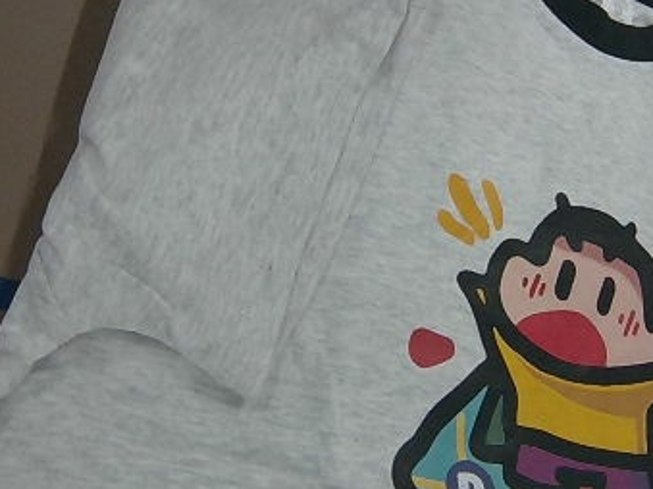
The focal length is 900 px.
Question: So how far away from us is the spot at 501,81 in this picture?
(A) 193.2 cm (B) 42.2 cm (C) 90.3 cm
Answer: B

Question: What's the 3D distance the spot at 261,393 to the spot at 501,81?
(A) 9.0 cm (B) 19.2 cm
Answer: B

Question: what depth is the spot at 261,393 at
(A) 33.3 cm (B) 18.7 cm (C) 10.6 cm (D) 5.9 cm
Answer: A

Question: Relative to the camera, is the spot at 469,332 nearer than the spot at 636,10?
(A) Yes (B) No
Answer: A

Question: Camera distance of the spot at 334,249?
(A) 54.4 cm (B) 36.0 cm (C) 82.0 cm (D) 23.9 cm
Answer: B

Question: Compute the norm of the vector from the spot at 469,332 to the spot at 626,193.
(A) 13.1 cm (B) 8.8 cm
Answer: A

